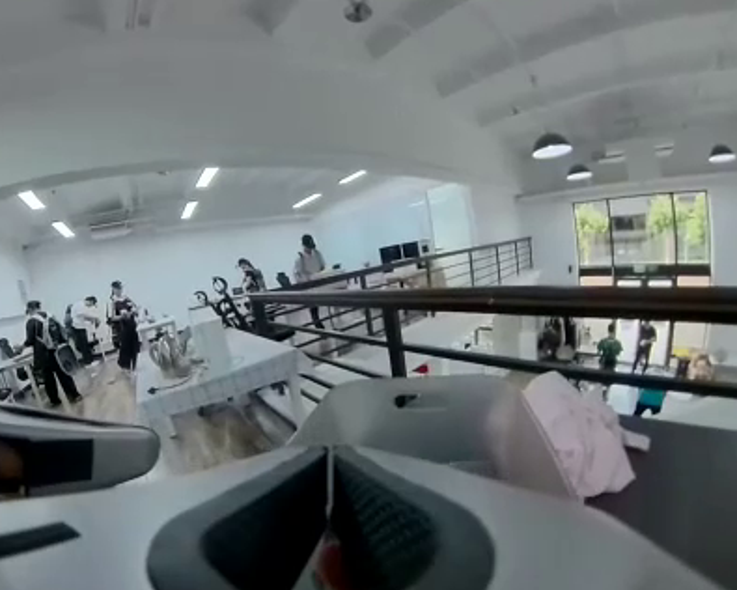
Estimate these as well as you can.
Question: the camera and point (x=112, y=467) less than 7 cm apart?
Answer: no

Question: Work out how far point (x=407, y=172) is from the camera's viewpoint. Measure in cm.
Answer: The depth is 381.6 cm.

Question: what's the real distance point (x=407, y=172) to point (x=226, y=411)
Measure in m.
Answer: About 3.691 m, straight-line.

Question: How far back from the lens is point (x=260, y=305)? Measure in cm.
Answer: Approximately 216.3 cm.

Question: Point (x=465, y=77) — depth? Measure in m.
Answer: Roughly 3.575 m.

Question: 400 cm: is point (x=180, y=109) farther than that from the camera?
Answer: no

